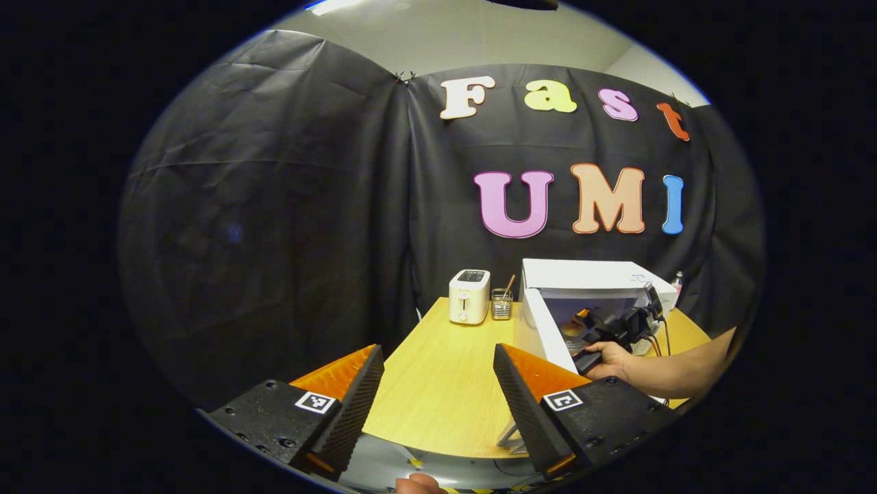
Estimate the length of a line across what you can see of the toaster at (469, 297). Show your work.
Actual span ≈ 12.7 cm
Opposite edges: (449, 297), (489, 297)
Apparent span = 489 - 449 = 40 px
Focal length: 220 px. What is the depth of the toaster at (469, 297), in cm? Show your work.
Depth = focal length * actual span / apparent span = 220 * 12.7 / 40 = 69.8 cm
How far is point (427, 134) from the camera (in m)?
0.883
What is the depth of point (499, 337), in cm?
58.8
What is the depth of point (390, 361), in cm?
48.5
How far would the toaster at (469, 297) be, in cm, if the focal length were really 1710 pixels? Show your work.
Depth = focal length * actual span / apparent span = 1710 * 12.7 / 40 = 542.9 cm
